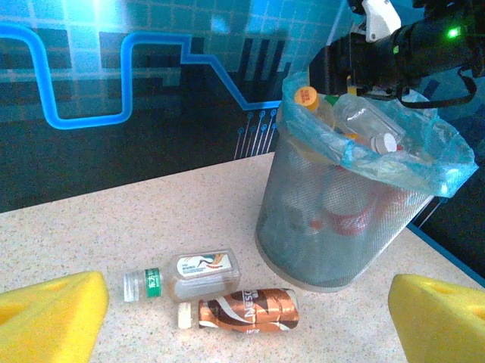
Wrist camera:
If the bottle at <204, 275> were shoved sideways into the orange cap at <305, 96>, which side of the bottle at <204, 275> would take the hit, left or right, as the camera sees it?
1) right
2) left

1

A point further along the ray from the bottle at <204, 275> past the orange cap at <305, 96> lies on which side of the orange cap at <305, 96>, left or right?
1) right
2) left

1

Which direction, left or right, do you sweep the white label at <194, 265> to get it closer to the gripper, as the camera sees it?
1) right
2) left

1

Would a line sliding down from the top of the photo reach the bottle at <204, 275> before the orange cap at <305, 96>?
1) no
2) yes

1

